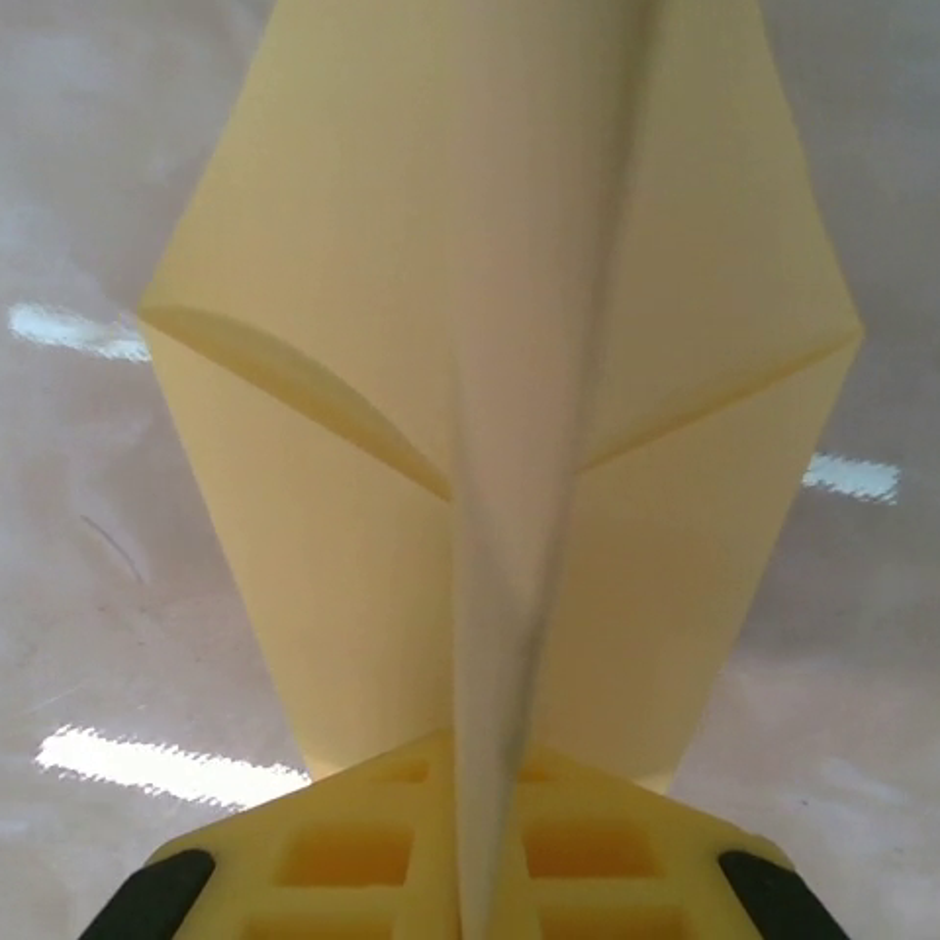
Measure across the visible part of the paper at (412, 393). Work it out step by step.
True span ≈ 9.1 cm
Edges: (167, 393), (835, 393)
Apparent span = 835 - 167 = 668 px
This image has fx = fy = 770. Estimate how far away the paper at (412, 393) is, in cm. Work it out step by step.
Distance from the camera = focal length * true span / apparent span = 770 * 9.1 / 668 = 10.5 cm
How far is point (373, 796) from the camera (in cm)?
7.3
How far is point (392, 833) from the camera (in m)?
0.07
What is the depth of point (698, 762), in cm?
11.5
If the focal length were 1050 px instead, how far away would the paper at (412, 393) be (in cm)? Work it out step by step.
Distance from the camera = focal length * true span / apparent span = 1050 * 9.1 / 668 = 14.3 cm
